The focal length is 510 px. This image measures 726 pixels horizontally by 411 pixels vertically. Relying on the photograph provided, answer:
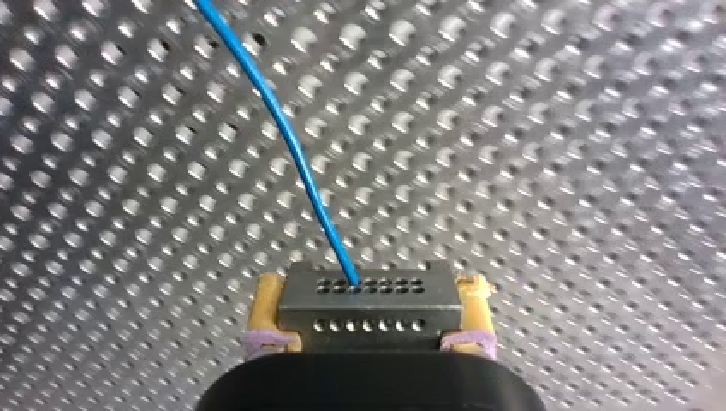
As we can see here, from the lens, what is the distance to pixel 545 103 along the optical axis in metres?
0.225

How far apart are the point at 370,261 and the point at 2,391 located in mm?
298

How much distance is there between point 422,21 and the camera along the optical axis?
0.205 m

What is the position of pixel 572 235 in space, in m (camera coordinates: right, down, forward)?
(0.109, 0.008, 0.271)

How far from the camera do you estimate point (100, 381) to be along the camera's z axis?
36.1 cm

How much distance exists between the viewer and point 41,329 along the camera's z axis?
1.078 feet

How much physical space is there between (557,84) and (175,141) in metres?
0.173

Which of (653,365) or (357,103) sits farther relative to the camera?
(653,365)

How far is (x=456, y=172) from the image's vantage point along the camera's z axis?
249 millimetres

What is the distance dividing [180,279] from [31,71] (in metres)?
0.130

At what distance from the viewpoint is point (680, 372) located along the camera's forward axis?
34.8 cm

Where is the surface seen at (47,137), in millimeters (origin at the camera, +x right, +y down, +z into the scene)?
(-149, -38, 242)

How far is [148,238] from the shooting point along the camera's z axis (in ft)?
0.922

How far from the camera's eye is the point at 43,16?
0.681ft

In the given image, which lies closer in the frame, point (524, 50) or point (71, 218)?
point (524, 50)

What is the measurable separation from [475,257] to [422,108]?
9.5 cm

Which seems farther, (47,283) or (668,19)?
(47,283)
